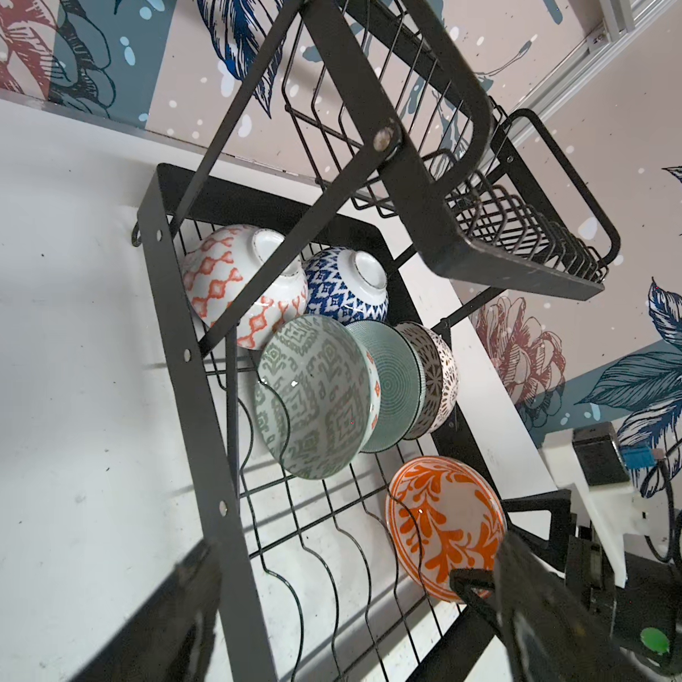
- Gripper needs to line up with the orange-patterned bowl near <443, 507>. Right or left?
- Right.
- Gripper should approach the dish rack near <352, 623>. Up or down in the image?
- Down.
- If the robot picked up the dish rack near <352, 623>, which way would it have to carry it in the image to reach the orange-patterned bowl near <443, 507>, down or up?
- Up.
